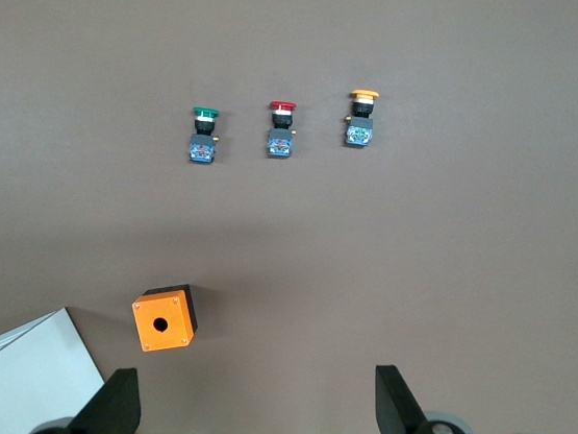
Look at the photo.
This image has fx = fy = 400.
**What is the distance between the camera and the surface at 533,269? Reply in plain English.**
I'd say 0.643 m.

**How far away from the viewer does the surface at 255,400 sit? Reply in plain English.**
Close to 0.680 m.

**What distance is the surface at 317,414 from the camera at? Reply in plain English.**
Depth: 0.683 m.

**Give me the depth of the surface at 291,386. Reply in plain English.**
Depth: 0.676 m.

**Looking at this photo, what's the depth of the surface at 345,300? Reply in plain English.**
0.653 m or so.

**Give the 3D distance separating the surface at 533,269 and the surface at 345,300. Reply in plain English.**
I get 0.305 m.

